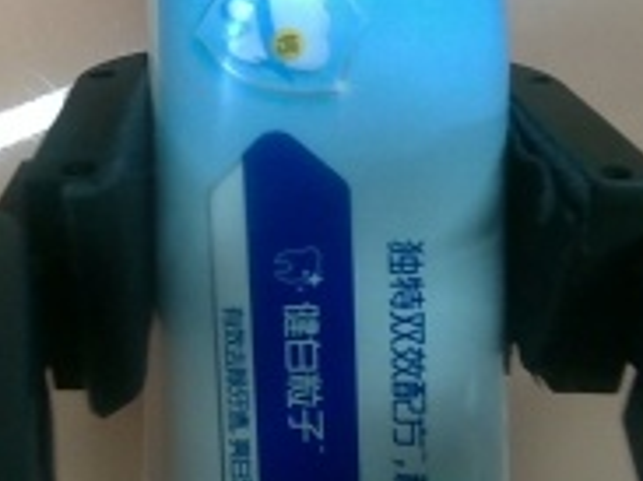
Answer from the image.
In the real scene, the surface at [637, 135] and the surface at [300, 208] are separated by 6.2 cm, point to point.
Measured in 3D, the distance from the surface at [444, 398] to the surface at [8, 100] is 7.3 cm.
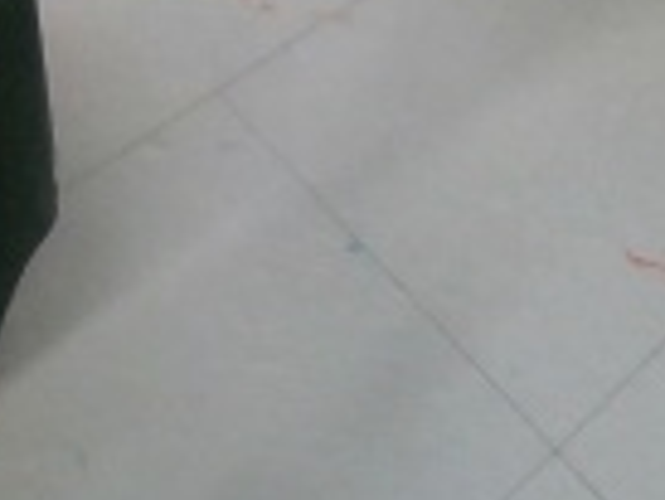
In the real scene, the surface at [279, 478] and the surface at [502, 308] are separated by 5.1 cm, point to point.
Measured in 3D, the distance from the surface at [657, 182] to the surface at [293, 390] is 8.5 cm.
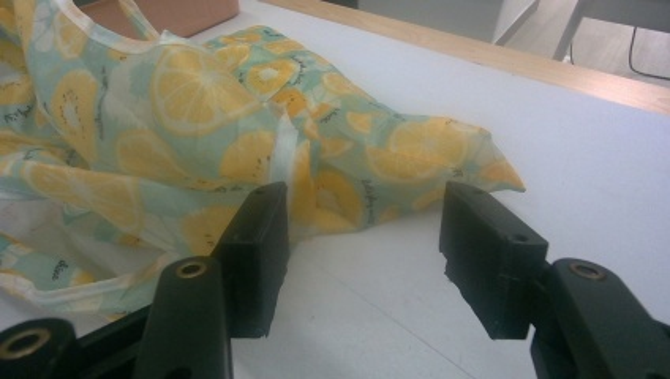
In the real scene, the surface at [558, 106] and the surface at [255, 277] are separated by 36.6 cm, point to point.
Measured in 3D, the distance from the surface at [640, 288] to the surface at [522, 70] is 28.0 cm.
